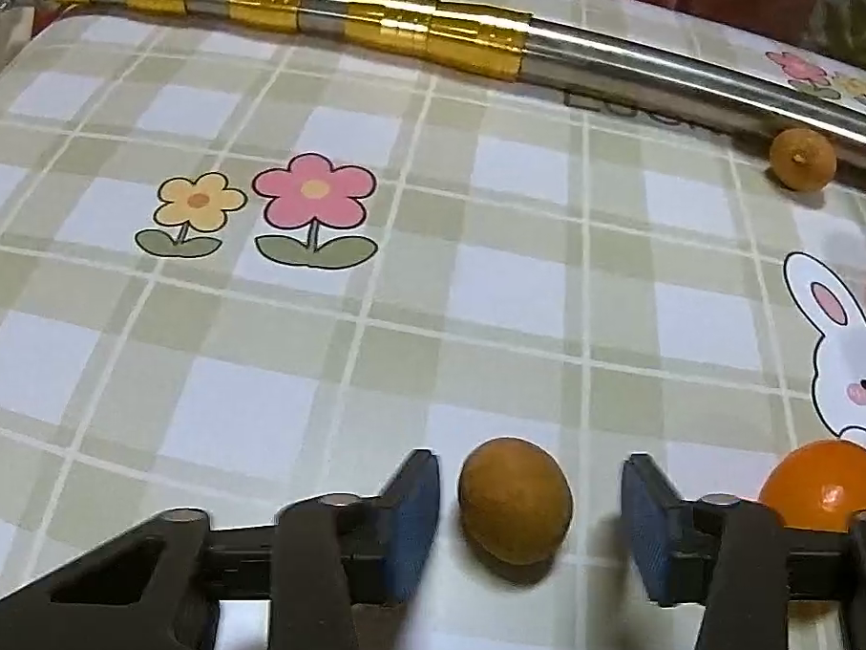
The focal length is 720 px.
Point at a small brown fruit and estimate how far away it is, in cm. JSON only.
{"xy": [514, 498], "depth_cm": 14.0}
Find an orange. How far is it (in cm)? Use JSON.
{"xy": [827, 484], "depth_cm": 15.5}
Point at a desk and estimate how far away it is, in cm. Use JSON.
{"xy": [158, 324], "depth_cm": 18.1}
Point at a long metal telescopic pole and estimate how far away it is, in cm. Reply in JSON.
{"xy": [636, 56], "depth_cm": 28.7}
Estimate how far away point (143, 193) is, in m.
0.211
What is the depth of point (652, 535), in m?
0.116
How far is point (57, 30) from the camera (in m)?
0.269
